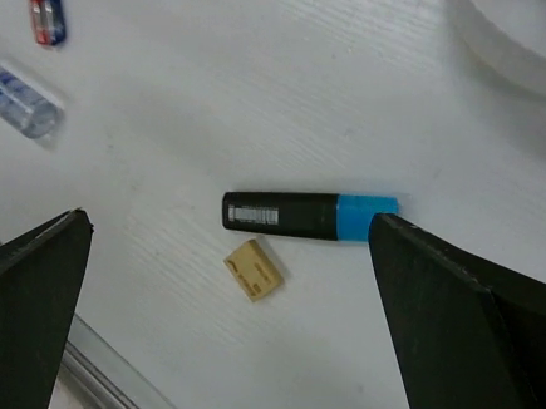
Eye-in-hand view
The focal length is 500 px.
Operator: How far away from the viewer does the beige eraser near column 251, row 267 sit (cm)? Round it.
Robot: around 30 centimeters
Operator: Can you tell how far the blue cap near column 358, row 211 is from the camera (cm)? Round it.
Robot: around 27 centimeters
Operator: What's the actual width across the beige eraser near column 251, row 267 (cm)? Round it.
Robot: around 2 centimeters
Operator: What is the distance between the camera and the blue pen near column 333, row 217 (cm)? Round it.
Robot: around 28 centimeters
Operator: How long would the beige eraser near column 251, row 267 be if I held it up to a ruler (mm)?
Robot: around 32 millimeters
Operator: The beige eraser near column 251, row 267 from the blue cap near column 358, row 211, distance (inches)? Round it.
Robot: around 3 inches
